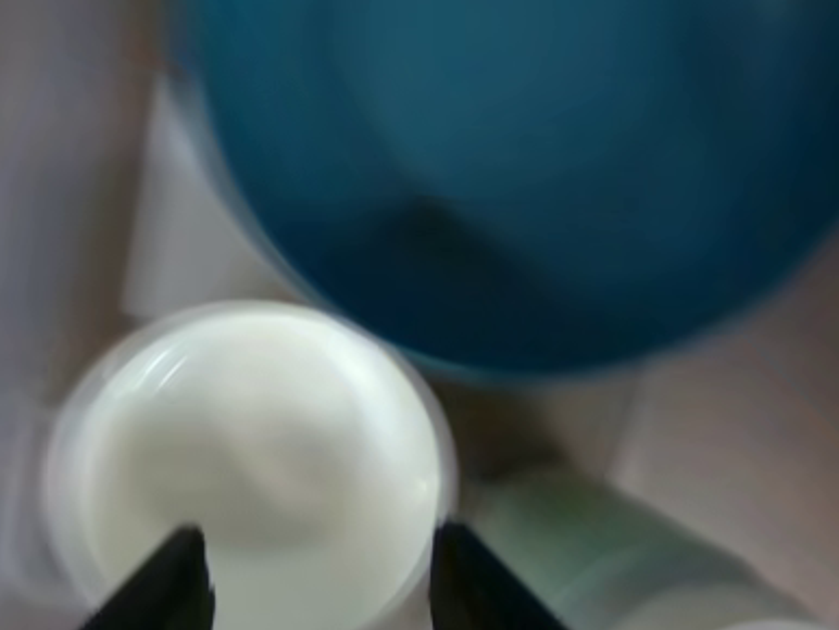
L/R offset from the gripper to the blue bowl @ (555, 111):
right 7 cm
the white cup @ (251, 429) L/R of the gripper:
left
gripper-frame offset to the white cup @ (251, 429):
left 3 cm, down 8 cm, forward 14 cm
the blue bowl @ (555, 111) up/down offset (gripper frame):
up 3 cm
